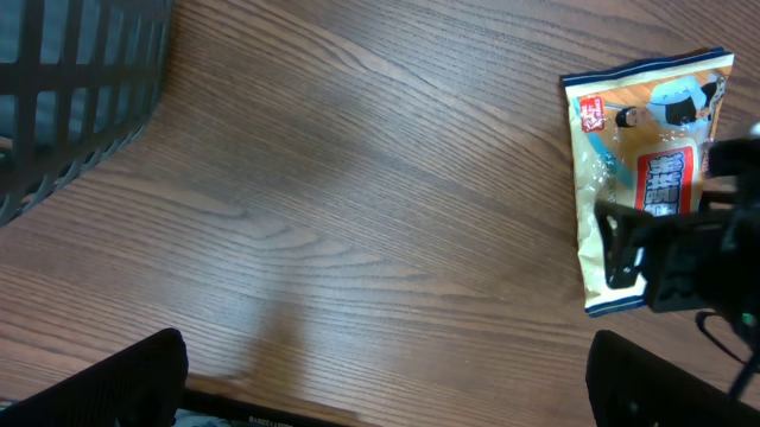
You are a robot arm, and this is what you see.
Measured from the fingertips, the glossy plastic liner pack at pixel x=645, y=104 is 0.372 meters away.
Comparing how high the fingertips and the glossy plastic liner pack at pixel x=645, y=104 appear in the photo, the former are lower.
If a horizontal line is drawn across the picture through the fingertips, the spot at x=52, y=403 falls below it.
